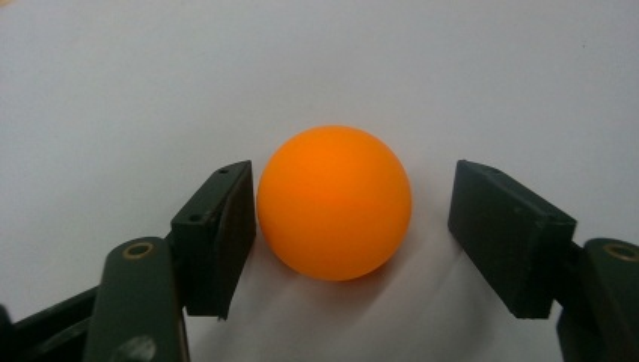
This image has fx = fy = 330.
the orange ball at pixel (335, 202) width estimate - 4cm.
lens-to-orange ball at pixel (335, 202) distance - 7cm.
